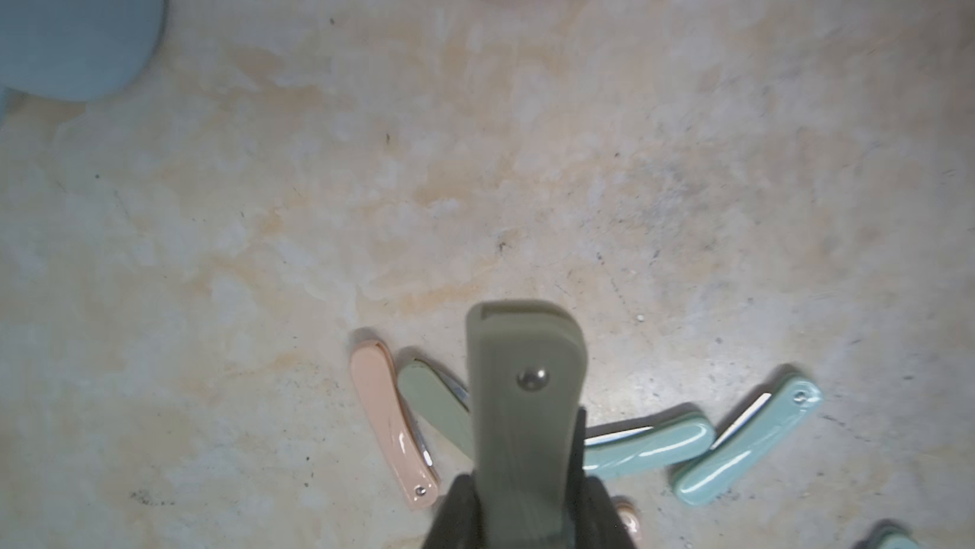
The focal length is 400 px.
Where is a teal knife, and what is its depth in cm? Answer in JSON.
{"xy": [780, 409], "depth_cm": 21.6}
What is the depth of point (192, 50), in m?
0.19
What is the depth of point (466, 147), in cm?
20.1
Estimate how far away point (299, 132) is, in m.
0.20
